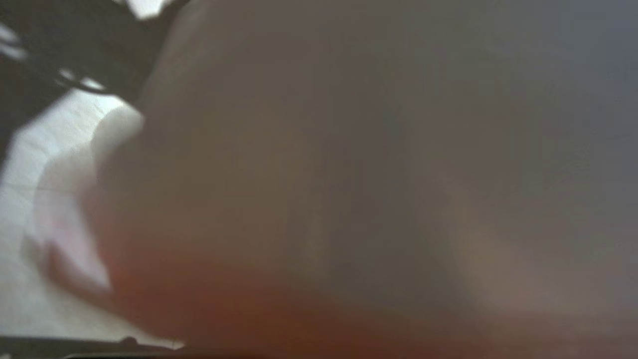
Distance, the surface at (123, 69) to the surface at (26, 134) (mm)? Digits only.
127

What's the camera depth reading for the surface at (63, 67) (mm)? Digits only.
306

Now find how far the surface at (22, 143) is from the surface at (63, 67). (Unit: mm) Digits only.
101

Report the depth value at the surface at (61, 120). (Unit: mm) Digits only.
331

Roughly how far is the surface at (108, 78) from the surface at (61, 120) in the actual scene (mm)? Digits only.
71

